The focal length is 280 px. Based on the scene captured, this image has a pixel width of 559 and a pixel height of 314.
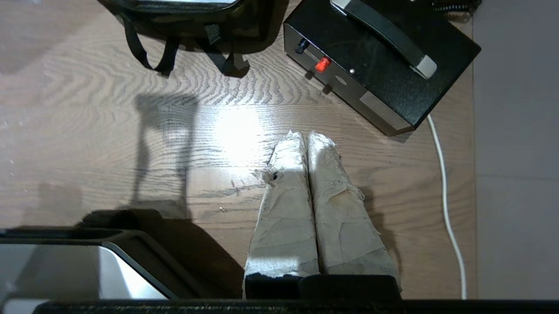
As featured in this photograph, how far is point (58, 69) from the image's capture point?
604 mm

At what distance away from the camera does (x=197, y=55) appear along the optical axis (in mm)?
595

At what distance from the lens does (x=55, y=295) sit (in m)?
0.344

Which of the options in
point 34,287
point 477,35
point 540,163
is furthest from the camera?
point 477,35

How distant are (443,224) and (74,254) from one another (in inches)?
24.88

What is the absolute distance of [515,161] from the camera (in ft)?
1.551

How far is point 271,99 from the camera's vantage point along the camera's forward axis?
589mm

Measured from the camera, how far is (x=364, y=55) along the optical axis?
0.438 m

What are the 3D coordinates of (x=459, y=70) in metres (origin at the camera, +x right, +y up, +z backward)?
(0.279, 0.138, -0.438)

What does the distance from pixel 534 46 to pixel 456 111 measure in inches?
6.53

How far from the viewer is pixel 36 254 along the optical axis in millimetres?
340

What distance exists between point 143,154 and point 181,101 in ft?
0.449

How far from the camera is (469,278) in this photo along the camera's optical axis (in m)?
0.576

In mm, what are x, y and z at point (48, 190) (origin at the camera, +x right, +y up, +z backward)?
(-497, -68, -600)

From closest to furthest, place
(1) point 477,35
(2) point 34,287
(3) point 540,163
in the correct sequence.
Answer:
(2) point 34,287, (3) point 540,163, (1) point 477,35

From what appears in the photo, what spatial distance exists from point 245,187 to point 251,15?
1.066 feet

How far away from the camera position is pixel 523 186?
45.5 cm

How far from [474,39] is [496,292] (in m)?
0.498

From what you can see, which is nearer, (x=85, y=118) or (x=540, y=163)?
(x=540, y=163)

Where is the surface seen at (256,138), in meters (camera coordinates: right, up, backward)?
(-0.050, 0.042, -0.589)

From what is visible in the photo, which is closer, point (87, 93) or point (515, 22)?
point (515, 22)

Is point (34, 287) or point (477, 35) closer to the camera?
point (34, 287)

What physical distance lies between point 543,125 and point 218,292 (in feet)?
2.086
